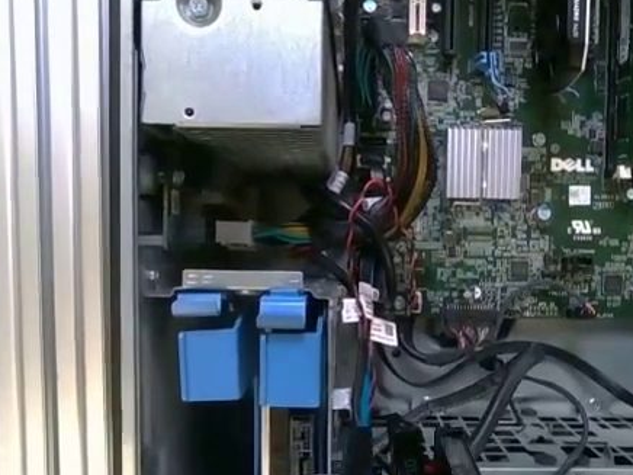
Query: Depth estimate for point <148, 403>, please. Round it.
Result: ~22 centimeters
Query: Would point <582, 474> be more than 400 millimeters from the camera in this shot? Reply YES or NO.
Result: NO
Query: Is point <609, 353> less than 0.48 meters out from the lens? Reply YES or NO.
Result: YES
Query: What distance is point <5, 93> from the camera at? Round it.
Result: ~38 centimeters
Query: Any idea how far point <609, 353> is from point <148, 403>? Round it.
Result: ~28 centimeters
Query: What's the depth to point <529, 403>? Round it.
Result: ~34 centimeters
